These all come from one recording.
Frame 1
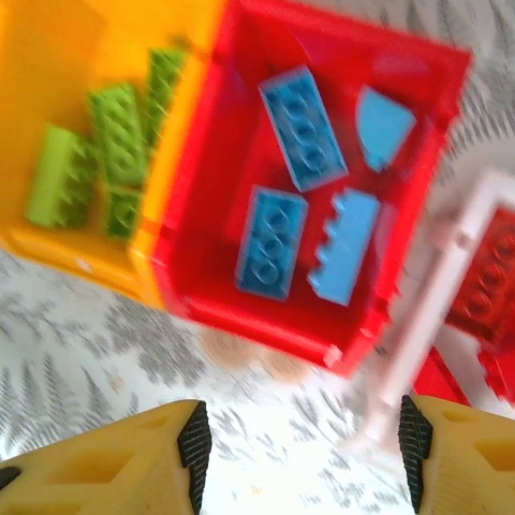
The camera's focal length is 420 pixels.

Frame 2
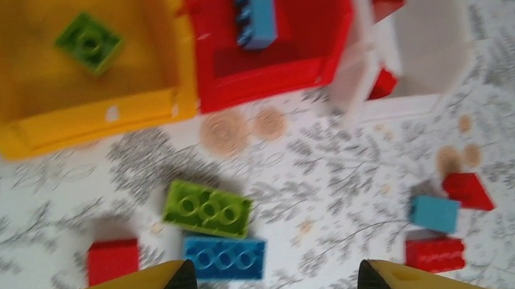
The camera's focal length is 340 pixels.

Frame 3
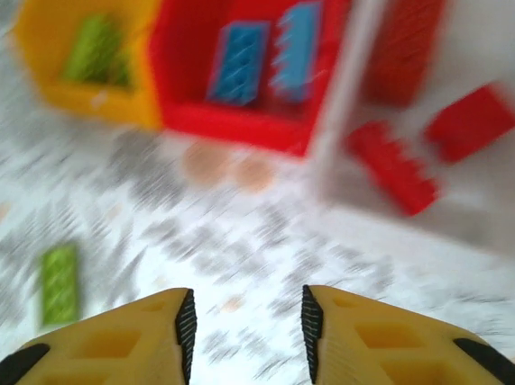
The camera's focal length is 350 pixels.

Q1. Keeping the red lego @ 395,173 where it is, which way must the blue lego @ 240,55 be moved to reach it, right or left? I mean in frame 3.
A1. right

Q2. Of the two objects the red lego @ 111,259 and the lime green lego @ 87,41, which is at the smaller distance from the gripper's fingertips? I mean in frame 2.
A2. the red lego

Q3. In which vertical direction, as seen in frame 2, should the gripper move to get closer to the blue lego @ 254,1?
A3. up

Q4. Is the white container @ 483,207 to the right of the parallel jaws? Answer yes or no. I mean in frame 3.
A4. yes

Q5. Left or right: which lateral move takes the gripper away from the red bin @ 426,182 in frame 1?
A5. left

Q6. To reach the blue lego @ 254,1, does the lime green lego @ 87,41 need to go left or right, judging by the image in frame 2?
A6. right

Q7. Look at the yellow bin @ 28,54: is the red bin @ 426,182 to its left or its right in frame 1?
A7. right

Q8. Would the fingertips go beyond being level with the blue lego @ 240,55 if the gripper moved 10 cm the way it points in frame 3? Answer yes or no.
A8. no

